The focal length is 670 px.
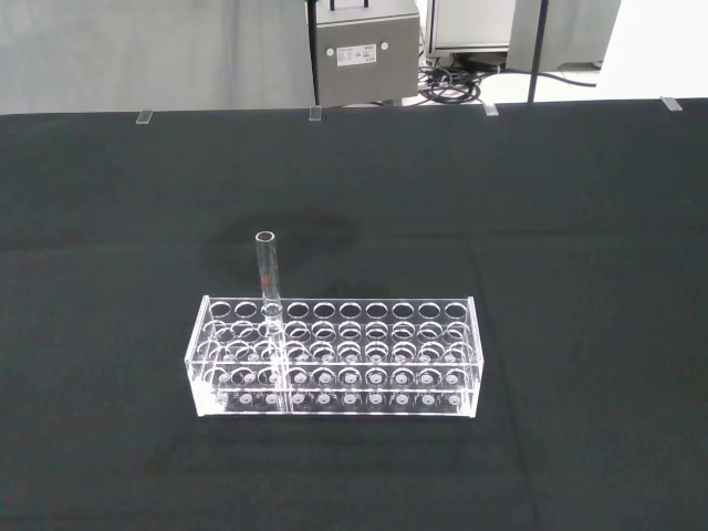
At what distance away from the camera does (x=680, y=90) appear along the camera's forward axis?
5.889 feet

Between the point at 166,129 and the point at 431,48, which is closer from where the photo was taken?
the point at 166,129

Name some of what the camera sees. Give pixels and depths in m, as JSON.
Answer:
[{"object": "rack", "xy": [337, 354], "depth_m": 0.597}, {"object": "tube", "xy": [266, 271], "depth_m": 0.583}]

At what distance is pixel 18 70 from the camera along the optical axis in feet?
4.33

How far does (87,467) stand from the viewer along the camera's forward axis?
1.875 feet

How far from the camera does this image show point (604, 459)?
573 mm

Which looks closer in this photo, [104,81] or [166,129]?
[166,129]

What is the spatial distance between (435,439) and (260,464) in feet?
0.49

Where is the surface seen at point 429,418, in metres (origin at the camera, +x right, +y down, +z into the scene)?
(0.065, 0.136, 0.606)

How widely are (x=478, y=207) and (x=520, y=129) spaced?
215mm

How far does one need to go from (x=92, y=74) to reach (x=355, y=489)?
1153mm

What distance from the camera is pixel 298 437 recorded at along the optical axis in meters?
0.59

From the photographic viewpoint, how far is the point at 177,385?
637 mm

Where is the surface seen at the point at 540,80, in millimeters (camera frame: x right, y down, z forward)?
(659, -672, 2446)

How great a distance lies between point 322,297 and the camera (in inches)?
28.68

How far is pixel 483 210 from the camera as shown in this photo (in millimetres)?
849

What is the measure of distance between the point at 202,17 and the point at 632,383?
1179 millimetres

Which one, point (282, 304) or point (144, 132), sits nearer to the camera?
point (282, 304)
